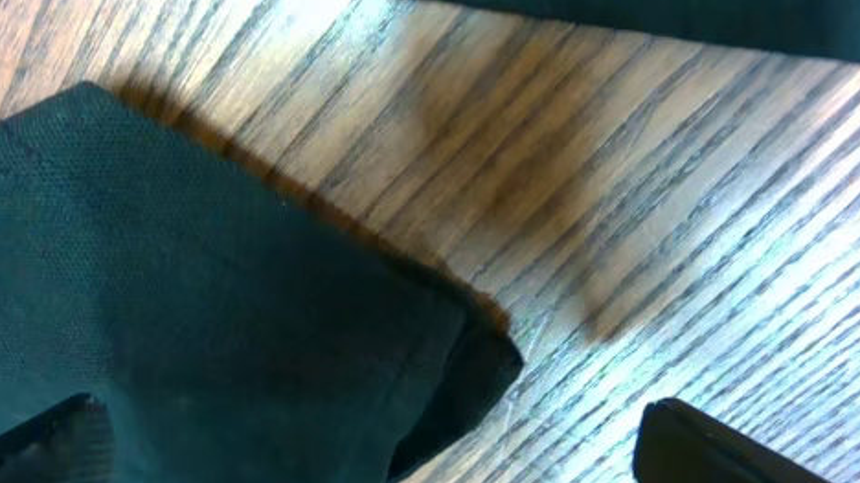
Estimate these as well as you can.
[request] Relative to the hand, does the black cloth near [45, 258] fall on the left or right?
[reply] left
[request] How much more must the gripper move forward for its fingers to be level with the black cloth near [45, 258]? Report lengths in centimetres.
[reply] 2.3
